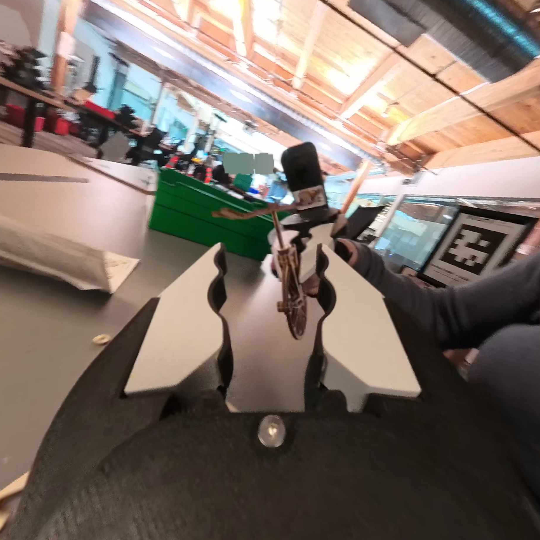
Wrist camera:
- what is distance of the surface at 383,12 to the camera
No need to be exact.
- roughly 2.0 meters
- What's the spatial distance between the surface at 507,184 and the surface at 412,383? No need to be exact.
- roughly 5.5 meters
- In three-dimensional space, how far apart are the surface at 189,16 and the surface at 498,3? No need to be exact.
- roughly 5.5 meters
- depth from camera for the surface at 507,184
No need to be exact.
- roughly 3.8 meters
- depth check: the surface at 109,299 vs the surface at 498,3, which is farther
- the surface at 498,3
